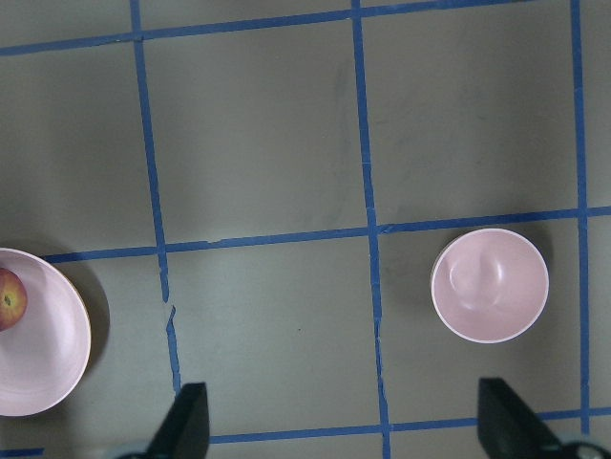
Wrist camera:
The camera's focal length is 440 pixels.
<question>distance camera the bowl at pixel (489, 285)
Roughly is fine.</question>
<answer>approx. 50 cm</answer>
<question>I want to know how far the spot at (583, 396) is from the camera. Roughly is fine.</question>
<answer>approx. 52 cm</answer>
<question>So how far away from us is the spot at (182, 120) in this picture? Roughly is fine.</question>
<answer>approx. 49 cm</answer>
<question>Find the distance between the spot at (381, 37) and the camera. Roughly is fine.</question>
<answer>approx. 48 cm</answer>
